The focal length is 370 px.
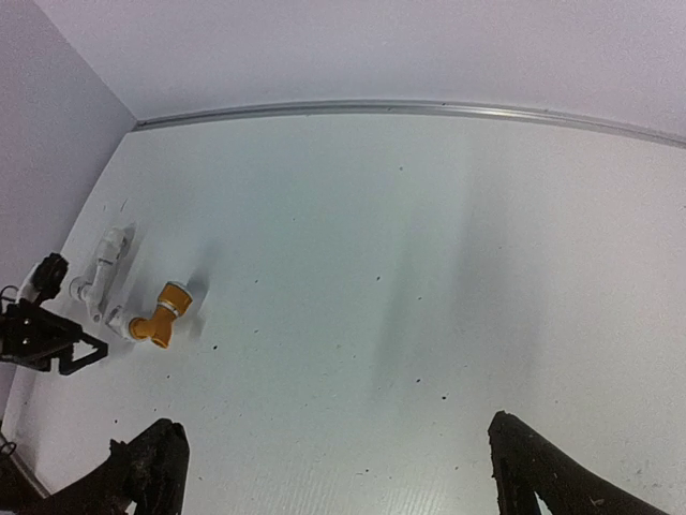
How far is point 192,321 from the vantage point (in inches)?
17.24

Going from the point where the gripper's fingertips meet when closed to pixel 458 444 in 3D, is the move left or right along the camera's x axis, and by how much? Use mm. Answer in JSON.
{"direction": "right", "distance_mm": 109}

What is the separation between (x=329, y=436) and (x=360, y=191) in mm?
281

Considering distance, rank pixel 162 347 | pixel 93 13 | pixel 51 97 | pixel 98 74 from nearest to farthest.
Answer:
pixel 162 347, pixel 93 13, pixel 51 97, pixel 98 74

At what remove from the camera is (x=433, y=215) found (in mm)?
403

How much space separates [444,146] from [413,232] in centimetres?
13.0

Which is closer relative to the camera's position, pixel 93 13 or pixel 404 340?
pixel 404 340

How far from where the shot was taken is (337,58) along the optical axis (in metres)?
0.48

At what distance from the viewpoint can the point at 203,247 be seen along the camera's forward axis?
1.594ft

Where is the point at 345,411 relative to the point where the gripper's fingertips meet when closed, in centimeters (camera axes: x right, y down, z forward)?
(0.8, 9.7, 24.4)

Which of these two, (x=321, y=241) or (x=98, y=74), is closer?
(x=321, y=241)

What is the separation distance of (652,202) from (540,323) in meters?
0.22

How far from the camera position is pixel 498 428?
0.299 feet

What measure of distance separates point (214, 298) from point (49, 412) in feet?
1.26

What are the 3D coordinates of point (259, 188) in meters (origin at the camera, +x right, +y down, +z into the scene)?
(-0.105, -0.097, 0.501)

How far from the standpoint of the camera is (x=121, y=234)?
52.3cm

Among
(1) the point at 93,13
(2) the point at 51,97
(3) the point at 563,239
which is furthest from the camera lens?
(2) the point at 51,97

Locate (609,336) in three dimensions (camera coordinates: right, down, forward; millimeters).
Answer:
(267, 76, 287)

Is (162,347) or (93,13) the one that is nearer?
(162,347)

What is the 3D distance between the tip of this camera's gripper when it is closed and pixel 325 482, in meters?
0.27

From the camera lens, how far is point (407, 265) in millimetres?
386

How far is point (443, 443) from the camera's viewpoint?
29.8 cm

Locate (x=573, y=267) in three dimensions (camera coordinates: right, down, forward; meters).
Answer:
(0.246, 0.010, 0.327)

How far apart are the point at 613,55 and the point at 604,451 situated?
0.44 meters

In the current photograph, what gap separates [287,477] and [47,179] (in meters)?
0.69

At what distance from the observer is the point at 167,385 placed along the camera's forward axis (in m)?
0.41

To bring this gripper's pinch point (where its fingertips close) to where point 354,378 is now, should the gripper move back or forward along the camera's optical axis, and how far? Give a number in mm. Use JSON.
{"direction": "forward", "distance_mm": 256}
